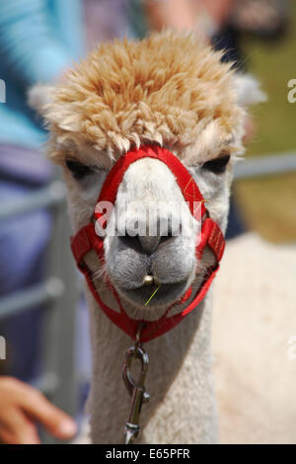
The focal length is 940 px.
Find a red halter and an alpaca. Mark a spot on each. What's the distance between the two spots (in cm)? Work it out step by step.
Red halter: at (97, 243), depth ~ 92.1 cm
Alpaca: at (208, 149), depth ~ 91.0 cm
Difference in the image plane ~ 14.1 cm
Depth difference = 92.1 - 91.0 = 1.1 cm
Distance = sqrt(difference in the image plane**2 + depth difference**2) = sqrt(14.1**2 + 1.1**2) = 14.1 cm
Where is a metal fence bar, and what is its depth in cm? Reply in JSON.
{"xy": [62, 319], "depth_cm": 165.5}
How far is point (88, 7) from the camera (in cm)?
195.2
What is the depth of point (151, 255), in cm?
86.0
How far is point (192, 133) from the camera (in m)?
0.90
